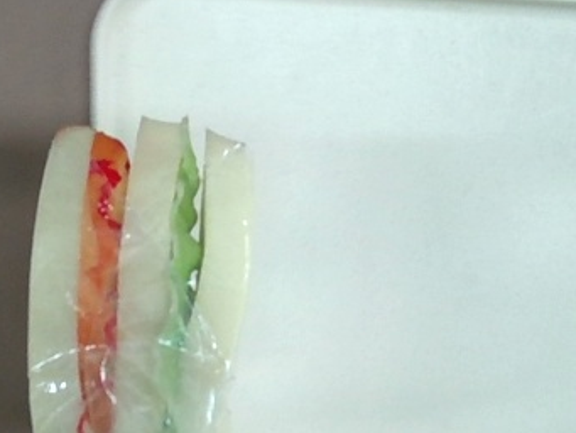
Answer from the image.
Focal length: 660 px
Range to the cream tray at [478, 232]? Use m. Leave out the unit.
0.351
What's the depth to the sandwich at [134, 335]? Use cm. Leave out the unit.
12.9
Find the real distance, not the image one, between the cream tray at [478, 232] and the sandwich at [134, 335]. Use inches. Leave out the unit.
10.1
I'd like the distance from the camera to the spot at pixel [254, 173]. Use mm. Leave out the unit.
325
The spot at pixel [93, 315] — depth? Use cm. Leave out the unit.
13.1
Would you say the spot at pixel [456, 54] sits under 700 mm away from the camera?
yes
